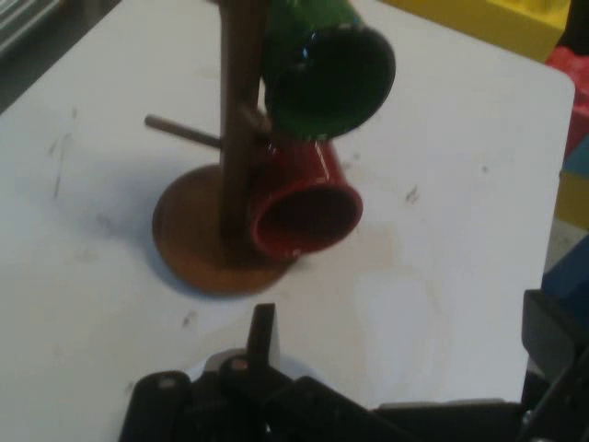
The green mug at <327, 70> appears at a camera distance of 15.0 in.
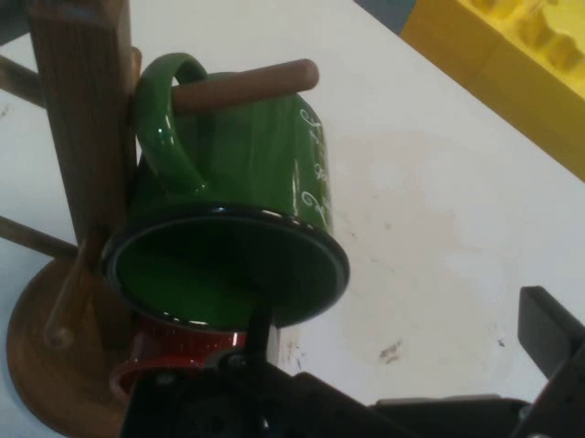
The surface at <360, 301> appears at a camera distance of 18.1 in.
